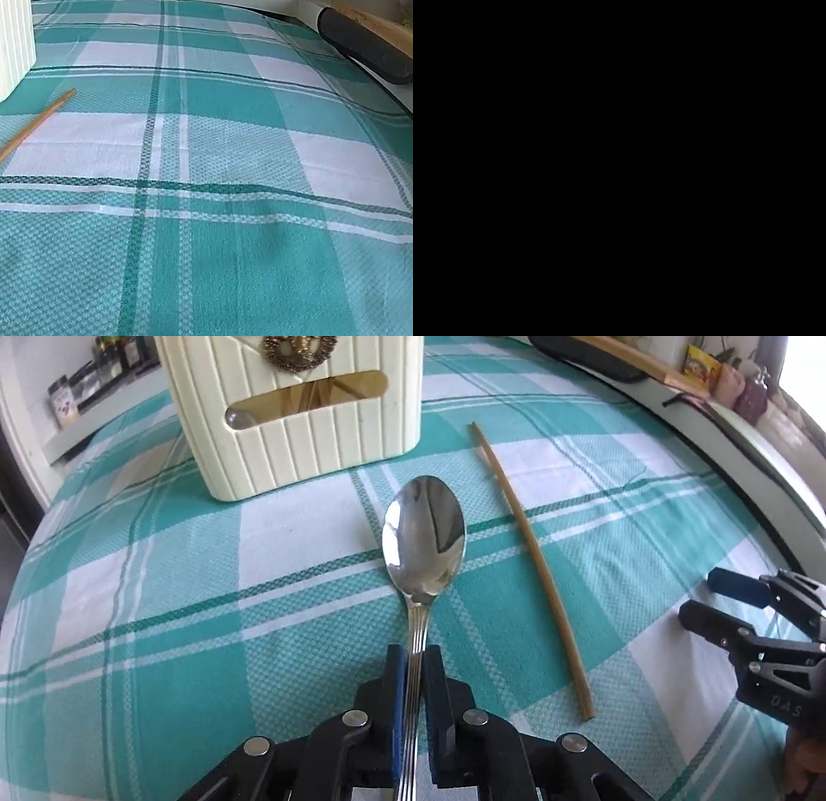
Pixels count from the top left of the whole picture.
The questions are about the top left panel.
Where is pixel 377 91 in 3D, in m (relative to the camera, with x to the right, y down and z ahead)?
(0.214, -0.105, 0.412)

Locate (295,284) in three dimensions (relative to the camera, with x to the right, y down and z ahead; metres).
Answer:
(0.041, 0.049, 0.151)

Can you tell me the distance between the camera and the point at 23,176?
18.1cm

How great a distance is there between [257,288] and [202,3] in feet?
1.915

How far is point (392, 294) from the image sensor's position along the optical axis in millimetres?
157

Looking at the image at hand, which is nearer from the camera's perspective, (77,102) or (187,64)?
(77,102)

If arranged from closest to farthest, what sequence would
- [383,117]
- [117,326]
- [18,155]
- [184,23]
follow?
[117,326], [18,155], [383,117], [184,23]

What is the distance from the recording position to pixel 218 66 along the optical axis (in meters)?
0.358

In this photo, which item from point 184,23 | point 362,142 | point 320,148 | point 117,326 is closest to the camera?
point 117,326

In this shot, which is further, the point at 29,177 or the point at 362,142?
the point at 362,142

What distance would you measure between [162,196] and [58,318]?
0.083 m

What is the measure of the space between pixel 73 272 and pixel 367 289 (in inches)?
5.34

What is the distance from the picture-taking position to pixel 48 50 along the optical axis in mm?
356

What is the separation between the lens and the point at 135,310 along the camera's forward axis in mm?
127

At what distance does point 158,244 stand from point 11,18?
0.222m

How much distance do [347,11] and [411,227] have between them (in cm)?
40.3

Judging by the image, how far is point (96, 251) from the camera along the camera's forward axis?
0.147 metres

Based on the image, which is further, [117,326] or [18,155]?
[18,155]

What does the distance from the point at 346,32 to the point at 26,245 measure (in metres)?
0.485

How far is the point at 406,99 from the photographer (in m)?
0.347

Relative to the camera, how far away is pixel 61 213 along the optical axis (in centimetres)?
16.2

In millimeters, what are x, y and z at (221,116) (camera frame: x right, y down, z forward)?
(12, -38, 265)

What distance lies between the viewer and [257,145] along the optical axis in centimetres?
24.1
